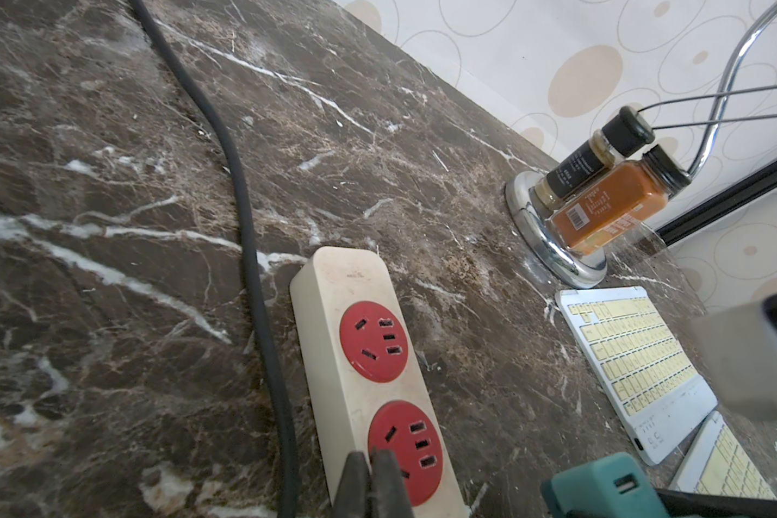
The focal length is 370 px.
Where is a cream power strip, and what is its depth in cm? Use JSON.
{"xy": [369, 397], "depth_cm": 15.2}
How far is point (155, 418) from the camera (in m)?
0.134
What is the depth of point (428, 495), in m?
0.143
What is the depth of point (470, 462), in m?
0.201
